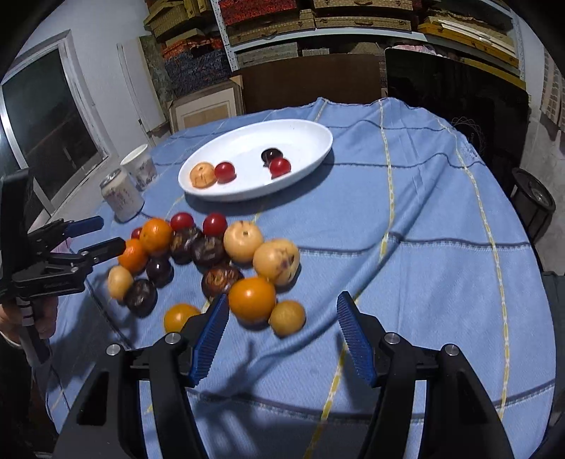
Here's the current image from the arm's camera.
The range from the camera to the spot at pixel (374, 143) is 0.332 m.
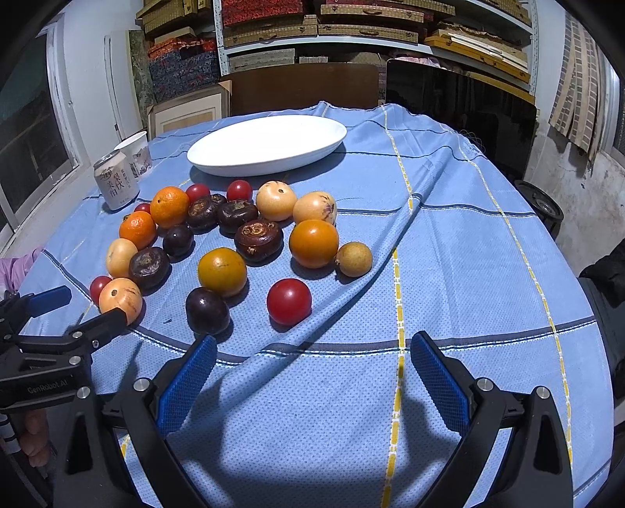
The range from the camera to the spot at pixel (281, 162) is 0.258 m.
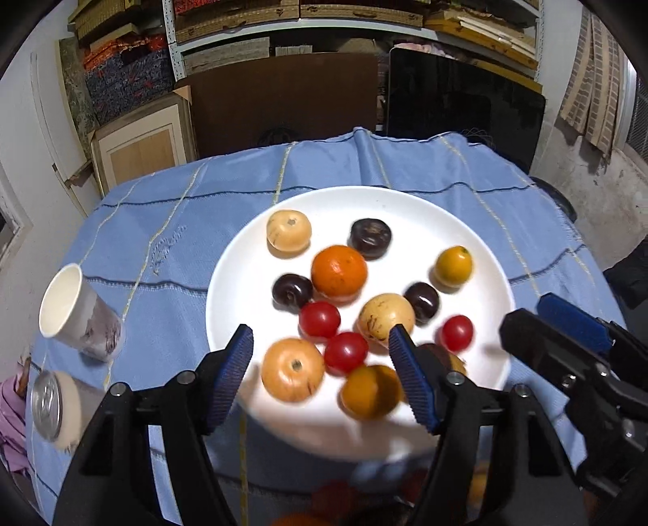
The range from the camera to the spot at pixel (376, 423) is 0.141 m.
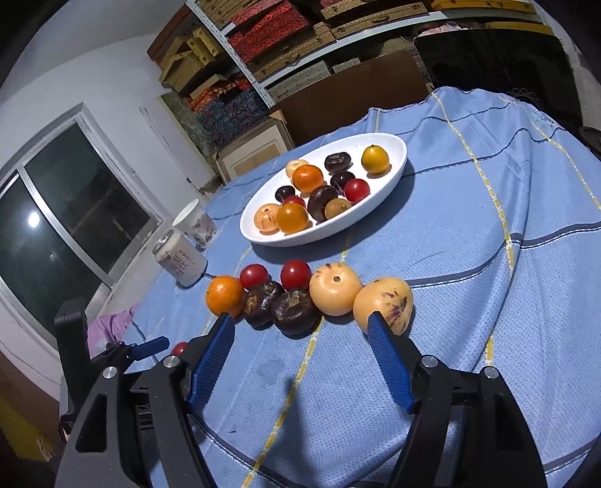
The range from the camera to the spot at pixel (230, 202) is 0.577 m.
